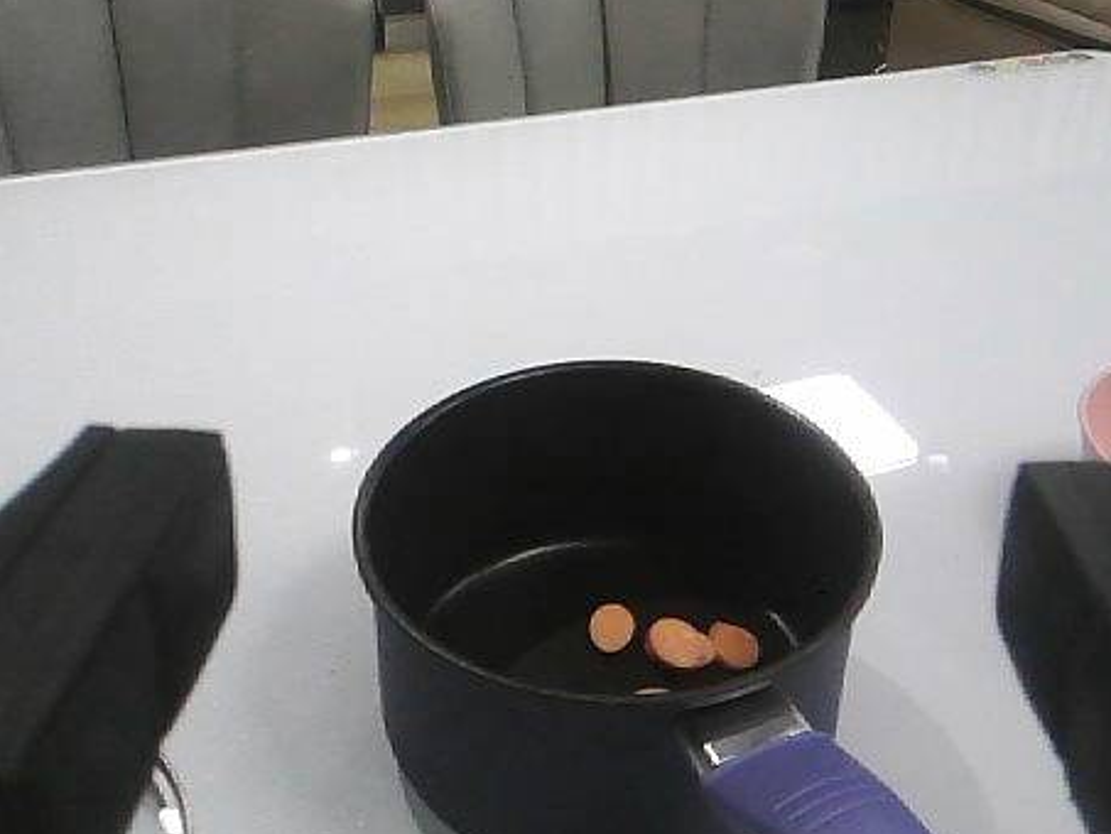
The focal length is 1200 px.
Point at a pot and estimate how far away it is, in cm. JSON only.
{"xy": [553, 494], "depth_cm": 47.0}
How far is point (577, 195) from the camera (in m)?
0.790
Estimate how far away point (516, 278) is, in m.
0.690
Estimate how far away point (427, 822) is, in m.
0.378
